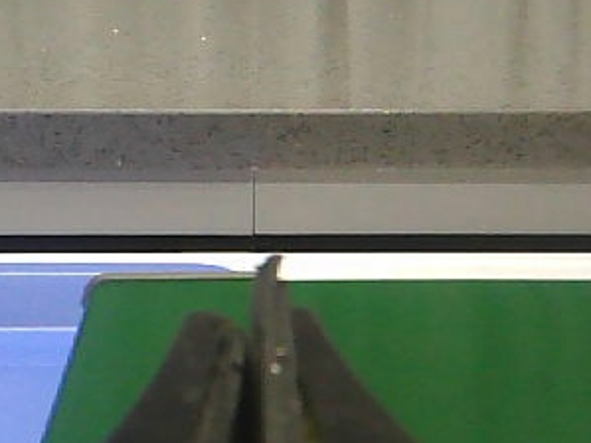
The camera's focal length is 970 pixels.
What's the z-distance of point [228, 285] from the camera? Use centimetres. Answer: About 44.1 centimeters.
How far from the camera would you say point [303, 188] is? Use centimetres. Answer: Roughly 62.2 centimeters.
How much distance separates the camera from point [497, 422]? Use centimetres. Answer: Looks like 35.4 centimeters.
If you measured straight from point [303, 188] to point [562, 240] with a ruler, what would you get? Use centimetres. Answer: 17.3 centimeters
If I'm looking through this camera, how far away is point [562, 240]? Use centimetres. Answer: Somewhere near 64.6 centimeters.
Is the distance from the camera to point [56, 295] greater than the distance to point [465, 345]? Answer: Yes
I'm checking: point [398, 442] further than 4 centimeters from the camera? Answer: Yes
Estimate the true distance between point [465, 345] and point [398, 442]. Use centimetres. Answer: My estimate is 32.0 centimeters.
